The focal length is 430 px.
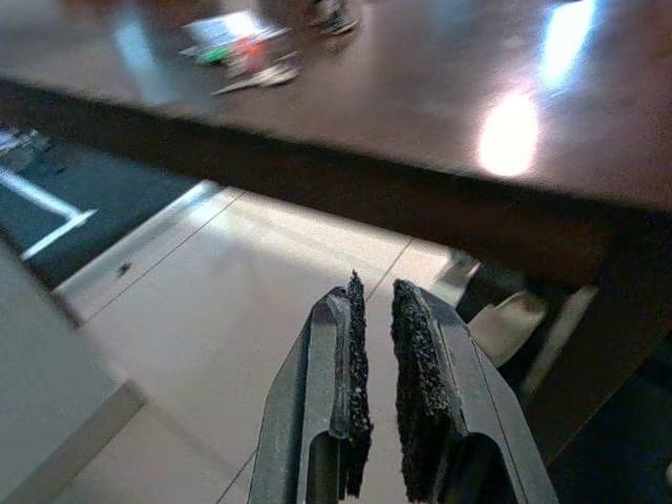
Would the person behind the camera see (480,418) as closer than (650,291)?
Yes

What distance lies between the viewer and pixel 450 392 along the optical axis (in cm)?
7.4

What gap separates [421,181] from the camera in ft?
0.751

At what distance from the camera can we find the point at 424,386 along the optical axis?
0.076 m

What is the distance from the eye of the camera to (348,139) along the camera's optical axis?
0.243 meters

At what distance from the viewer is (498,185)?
8.27 inches

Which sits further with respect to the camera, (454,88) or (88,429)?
(88,429)

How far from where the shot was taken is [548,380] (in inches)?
11.15

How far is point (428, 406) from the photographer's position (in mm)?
72

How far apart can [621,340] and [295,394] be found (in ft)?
0.767

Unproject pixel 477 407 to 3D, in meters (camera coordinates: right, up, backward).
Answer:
(0.024, -0.027, -0.071)

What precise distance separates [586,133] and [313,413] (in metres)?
0.223

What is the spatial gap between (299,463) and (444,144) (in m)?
0.200

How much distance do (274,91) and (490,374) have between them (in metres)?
0.263

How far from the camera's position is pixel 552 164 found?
0.687 feet

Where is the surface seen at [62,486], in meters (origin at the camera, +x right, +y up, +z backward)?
(-0.496, -0.436, -0.768)

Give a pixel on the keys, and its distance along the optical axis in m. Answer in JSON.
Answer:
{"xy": [248, 58], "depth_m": 0.338}

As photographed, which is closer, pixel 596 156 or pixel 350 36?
pixel 596 156
